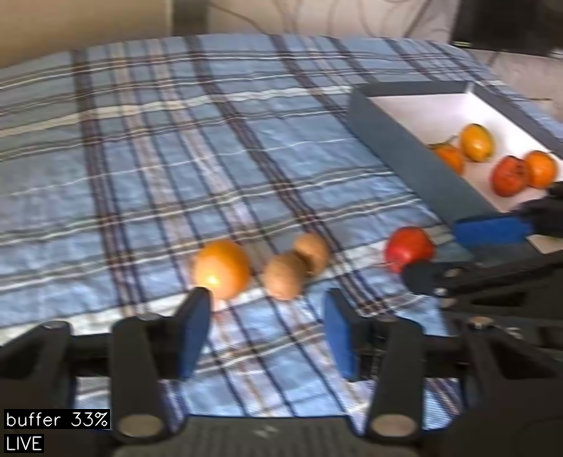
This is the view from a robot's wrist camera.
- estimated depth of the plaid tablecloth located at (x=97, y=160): 30.7 centimeters.
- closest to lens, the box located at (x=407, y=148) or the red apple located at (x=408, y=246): The red apple.
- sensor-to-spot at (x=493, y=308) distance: 15.7 centimeters.
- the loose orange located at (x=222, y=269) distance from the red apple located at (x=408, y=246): 11.1 centimeters.
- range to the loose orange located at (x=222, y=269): 22.0 centimeters.
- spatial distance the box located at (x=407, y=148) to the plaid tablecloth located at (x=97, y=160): 23.9 centimeters.
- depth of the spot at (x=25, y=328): 19.8 centimeters.
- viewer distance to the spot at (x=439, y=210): 30.0 centimeters.
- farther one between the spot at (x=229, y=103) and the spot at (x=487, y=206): The spot at (x=229, y=103).
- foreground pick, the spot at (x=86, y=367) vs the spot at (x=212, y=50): The spot at (x=86, y=367).
